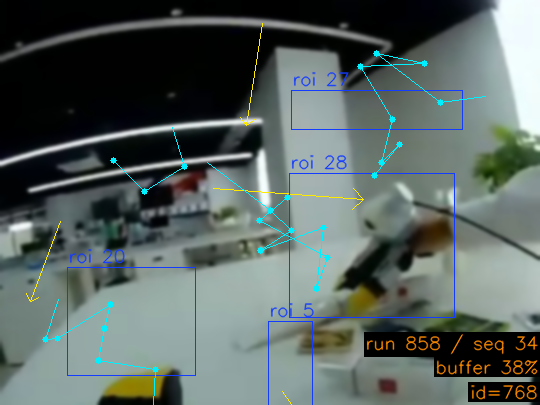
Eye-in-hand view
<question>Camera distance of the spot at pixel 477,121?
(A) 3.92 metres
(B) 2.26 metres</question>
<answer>(B) 2.26 metres</answer>
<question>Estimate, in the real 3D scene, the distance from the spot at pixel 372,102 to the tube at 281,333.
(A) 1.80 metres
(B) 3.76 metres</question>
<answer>(B) 3.76 metres</answer>
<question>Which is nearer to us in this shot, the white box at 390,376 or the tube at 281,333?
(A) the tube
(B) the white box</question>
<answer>(B) the white box</answer>
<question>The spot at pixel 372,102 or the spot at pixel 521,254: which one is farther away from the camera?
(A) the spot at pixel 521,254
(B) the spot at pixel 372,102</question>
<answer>(B) the spot at pixel 372,102</answer>
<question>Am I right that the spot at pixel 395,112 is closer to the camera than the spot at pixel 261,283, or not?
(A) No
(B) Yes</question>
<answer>(A) No</answer>
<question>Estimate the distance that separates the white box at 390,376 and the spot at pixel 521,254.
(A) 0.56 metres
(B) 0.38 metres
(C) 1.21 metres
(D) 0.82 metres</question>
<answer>(A) 0.56 metres</answer>
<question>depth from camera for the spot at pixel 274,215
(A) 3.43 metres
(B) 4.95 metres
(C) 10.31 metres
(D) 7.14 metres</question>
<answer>(A) 3.43 metres</answer>
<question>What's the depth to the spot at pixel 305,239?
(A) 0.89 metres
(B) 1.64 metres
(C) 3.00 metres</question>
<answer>(C) 3.00 metres</answer>
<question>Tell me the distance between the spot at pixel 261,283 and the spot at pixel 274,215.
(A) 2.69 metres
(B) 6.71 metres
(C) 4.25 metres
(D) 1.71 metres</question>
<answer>(A) 2.69 metres</answer>
